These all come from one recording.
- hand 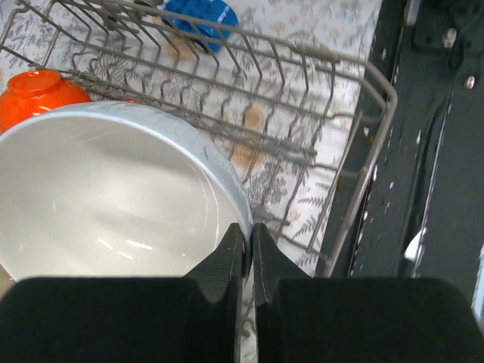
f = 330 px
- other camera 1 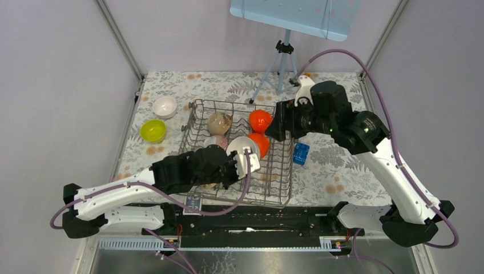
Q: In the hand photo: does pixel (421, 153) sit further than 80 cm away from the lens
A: No.
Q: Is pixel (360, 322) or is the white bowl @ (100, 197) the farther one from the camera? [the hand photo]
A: white bowl @ (100, 197)
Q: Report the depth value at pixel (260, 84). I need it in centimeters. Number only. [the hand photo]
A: 39.6
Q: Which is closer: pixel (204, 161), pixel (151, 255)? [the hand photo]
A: pixel (204, 161)
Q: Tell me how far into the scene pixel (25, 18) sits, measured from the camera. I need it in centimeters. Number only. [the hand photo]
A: 50.2
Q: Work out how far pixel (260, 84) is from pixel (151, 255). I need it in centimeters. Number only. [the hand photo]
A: 27.1
